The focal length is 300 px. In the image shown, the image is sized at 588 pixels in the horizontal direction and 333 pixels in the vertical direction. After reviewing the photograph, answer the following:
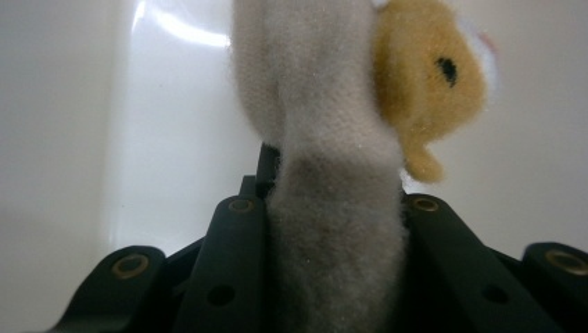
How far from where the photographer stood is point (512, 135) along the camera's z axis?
20.7 centimetres

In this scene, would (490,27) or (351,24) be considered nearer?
(351,24)

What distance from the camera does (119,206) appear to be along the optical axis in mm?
159

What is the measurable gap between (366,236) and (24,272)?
0.177m

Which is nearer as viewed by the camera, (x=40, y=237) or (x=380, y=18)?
(x=380, y=18)

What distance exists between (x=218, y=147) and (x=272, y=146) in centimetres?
8.0

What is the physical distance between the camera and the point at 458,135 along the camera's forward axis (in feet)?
0.651

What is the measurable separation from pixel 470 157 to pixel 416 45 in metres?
0.158

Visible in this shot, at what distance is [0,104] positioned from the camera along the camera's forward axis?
5.78 inches

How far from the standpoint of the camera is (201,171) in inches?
6.57

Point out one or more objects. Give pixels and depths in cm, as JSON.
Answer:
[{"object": "soft toy", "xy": [333, 172], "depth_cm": 7.0}]

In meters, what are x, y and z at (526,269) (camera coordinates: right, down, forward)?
(0.050, 0.022, 0.064)

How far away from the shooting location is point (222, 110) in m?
0.168

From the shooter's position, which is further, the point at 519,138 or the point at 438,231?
the point at 519,138

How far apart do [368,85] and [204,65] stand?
0.394 feet

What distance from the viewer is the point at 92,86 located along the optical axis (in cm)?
15.5

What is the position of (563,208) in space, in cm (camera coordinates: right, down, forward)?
(19.6, 3.1, 21.7)

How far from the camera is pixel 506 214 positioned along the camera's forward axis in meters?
0.208
